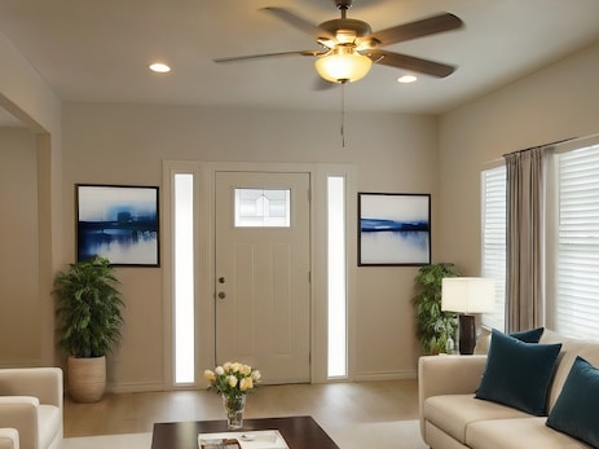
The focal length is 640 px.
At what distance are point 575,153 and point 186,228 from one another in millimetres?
3507

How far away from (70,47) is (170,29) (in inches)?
32.3

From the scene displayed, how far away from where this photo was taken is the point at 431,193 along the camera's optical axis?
6699 mm

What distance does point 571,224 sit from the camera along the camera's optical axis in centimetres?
458

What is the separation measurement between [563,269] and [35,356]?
5.54m

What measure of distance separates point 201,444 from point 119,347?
10.6ft

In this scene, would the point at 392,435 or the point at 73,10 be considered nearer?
the point at 73,10

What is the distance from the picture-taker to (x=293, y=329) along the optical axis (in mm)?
6370

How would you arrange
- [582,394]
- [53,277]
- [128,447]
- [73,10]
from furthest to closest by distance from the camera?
1. [53,277]
2. [128,447]
3. [73,10]
4. [582,394]

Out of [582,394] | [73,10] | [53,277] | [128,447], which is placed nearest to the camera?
[582,394]

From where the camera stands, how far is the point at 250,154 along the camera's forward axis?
6.33 meters

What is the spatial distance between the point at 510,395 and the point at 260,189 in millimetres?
3413

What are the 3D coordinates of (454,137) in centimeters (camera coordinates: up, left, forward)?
(86, -154, 636)

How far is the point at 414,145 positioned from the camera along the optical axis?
6.69 metres

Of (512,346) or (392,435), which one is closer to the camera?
(512,346)

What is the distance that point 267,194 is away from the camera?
6.36 meters

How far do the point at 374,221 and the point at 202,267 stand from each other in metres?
1.81

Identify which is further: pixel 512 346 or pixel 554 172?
pixel 554 172

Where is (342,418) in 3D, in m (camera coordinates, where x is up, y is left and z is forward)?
(-1.57, -0.34, 5.08)

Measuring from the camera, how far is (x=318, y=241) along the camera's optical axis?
21.1 ft

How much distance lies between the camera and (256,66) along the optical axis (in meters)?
4.84

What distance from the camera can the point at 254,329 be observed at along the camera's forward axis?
20.6 ft

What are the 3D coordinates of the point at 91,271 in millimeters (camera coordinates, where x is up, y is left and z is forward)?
(-414, 1841, 5622)
